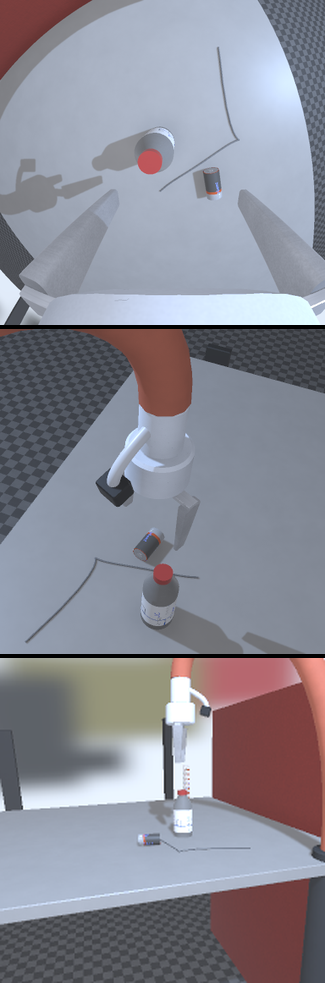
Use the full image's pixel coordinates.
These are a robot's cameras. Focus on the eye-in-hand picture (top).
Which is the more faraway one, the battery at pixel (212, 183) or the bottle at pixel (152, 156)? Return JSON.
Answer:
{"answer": "battery"}
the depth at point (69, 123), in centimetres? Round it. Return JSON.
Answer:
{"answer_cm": 35}
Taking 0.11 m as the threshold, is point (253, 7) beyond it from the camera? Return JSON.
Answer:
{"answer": true}
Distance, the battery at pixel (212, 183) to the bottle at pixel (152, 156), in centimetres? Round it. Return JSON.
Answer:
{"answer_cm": 17}
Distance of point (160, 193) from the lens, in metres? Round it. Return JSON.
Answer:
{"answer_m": 0.39}
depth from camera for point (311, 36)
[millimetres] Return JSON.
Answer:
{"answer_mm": 838}
